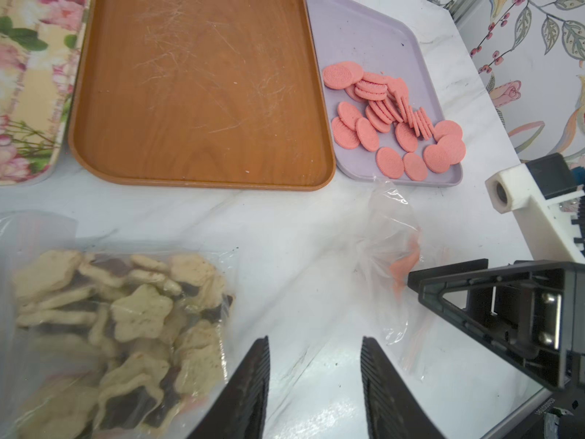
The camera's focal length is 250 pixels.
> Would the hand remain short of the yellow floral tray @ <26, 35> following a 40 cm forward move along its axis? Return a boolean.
false
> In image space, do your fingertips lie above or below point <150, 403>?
In the picture, the fingertips are above point <150, 403>.
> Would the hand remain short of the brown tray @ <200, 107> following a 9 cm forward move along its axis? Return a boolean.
true
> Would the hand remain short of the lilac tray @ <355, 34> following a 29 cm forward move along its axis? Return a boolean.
true
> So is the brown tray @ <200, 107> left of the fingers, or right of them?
Should be left.
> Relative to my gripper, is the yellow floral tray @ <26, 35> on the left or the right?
Left!
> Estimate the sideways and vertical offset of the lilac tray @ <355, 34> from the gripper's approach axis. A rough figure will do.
To line the gripper up with the lilac tray @ <355, 34> in its own frame, it should move 0.06 m right and 0.15 m up.
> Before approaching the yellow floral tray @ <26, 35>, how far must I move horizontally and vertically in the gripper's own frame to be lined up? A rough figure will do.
Move the gripper 0.23 m left and 0.12 m up.
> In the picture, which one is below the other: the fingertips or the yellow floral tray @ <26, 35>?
In the picture, the fingertips are below the yellow floral tray @ <26, 35>.
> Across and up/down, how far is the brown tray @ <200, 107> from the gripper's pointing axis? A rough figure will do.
The in-plane displacement from the gripper axis to the brown tray @ <200, 107> amounts to 0.11 m left and 0.07 m up.
